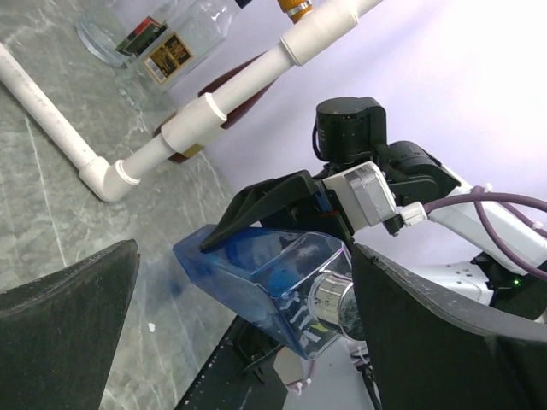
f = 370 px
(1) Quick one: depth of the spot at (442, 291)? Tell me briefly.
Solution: Maybe 98 millimeters.
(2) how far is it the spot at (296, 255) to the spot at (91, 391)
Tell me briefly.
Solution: Roughly 151 millimeters.
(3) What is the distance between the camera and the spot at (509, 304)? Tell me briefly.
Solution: It's about 495 millimeters away.
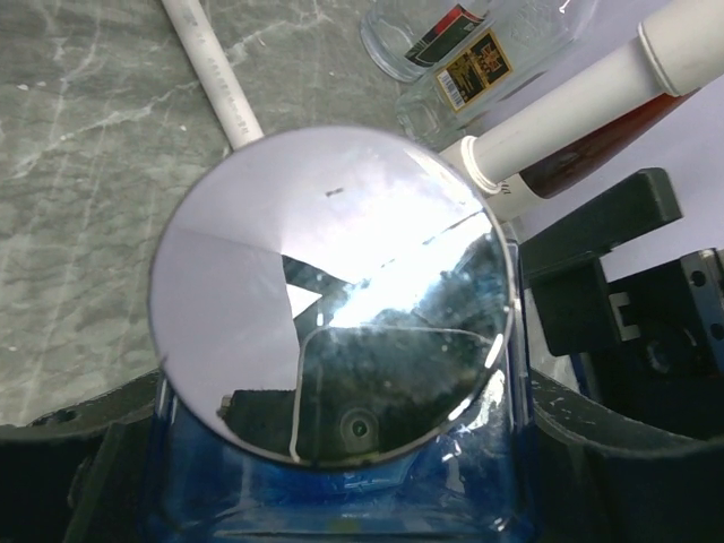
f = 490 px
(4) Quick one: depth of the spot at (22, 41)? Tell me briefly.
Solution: Maybe 305 millimeters.
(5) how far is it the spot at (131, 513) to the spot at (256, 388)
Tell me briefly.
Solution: Roughly 24 millimeters.
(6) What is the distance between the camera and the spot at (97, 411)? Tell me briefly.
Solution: It's about 80 millimeters away.
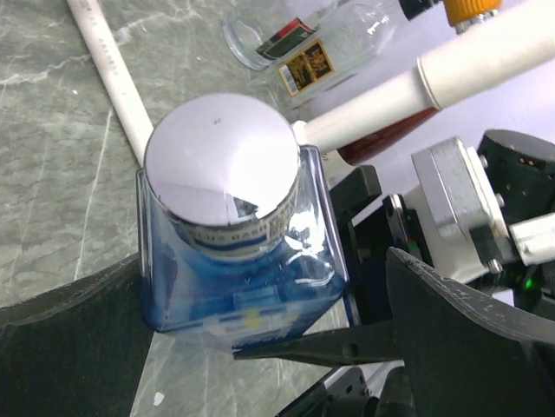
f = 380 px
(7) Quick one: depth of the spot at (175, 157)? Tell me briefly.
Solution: Maybe 78 millimeters.
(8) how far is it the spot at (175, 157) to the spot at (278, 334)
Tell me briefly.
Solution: Roughly 127 millimeters.
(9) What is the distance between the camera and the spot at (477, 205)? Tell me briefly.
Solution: It's about 154 millimeters away.
